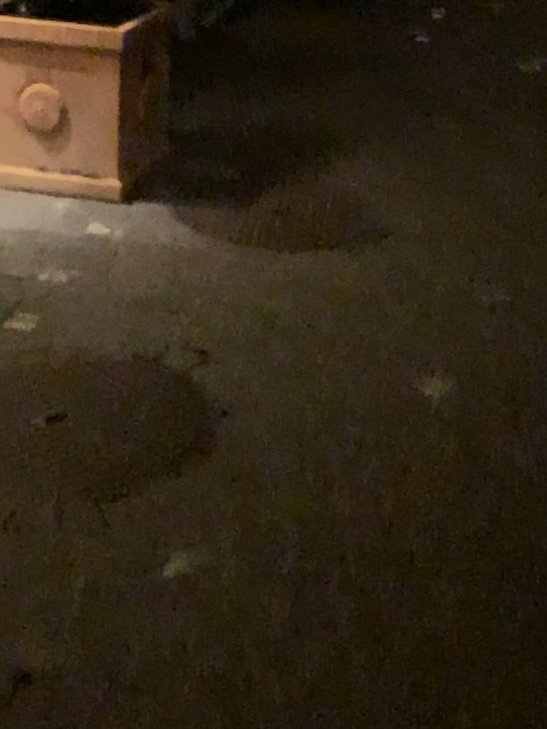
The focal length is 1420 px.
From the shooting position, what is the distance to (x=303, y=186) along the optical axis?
4672 millimetres

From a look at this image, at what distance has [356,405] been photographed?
10.4 feet

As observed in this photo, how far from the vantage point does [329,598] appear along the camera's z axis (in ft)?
8.21

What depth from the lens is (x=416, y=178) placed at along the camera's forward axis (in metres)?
4.76

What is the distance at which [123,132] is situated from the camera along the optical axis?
4.60 metres

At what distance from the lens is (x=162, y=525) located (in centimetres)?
271

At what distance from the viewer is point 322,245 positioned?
13.6ft

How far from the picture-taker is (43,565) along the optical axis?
8.41 feet

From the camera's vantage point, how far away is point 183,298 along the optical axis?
3735 mm

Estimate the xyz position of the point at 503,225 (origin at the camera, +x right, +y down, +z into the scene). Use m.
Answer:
(0.70, -0.43, 4.35)
